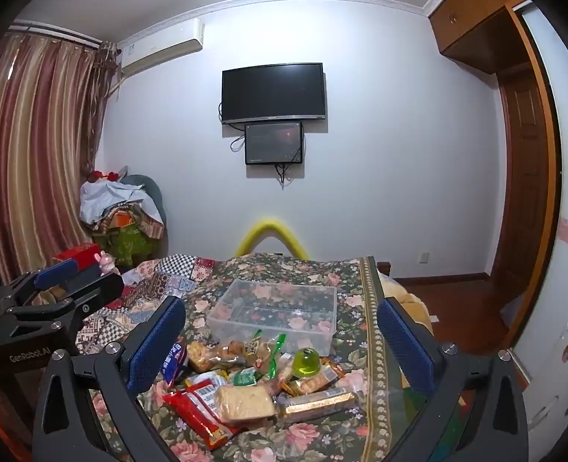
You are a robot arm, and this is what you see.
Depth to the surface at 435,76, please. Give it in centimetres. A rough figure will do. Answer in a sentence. Measured from the camera, the surface at 435,76 is 120 cm away.
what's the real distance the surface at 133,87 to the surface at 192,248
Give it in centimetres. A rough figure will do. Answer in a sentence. The real-world distance between the surface at 133,87 and the surface at 192,248 is approximately 165 cm.
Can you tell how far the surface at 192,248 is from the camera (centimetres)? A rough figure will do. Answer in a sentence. From the lens, the surface at 192,248 is about 179 cm away.
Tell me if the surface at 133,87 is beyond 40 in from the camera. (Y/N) Y
